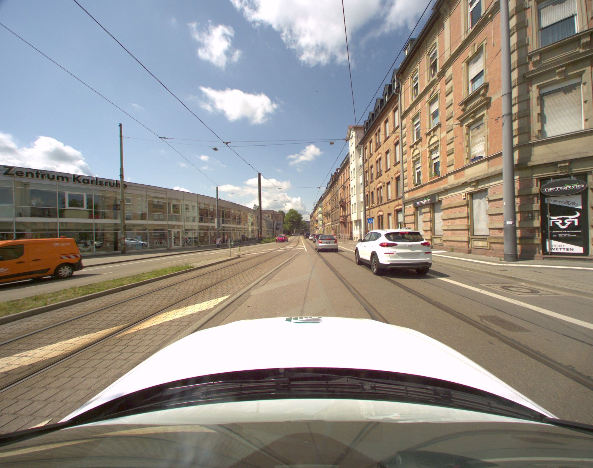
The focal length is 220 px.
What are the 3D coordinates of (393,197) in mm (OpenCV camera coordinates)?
(9361, -3560, 22475)

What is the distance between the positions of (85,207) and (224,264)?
696 inches

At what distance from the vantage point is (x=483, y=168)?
1124cm

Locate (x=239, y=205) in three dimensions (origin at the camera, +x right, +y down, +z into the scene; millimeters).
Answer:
(-11402, -5067, 41322)

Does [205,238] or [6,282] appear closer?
[6,282]

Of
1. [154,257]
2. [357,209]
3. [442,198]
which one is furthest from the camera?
[357,209]

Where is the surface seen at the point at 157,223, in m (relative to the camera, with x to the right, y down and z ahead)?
(-16.07, -0.97, 24.97)

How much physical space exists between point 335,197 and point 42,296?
54.8m

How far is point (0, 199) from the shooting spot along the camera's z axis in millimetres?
19278

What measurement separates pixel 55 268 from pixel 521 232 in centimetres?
1988

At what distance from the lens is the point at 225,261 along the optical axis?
13.2 m

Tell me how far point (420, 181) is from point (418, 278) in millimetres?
13895

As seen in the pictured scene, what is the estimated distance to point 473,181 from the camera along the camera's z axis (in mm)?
11751

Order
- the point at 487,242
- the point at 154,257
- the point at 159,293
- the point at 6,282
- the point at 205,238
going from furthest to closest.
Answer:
1. the point at 205,238
2. the point at 154,257
3. the point at 487,242
4. the point at 6,282
5. the point at 159,293

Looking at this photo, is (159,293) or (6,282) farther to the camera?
(6,282)

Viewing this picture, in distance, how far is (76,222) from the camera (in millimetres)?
19501

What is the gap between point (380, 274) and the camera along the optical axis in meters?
7.58

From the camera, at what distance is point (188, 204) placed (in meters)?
30.1

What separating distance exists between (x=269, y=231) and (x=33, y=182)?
2333 inches

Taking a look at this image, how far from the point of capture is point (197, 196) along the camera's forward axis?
2993 centimetres

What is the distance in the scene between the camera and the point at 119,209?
2365 centimetres

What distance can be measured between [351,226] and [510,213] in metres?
30.9

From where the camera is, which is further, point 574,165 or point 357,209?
point 357,209
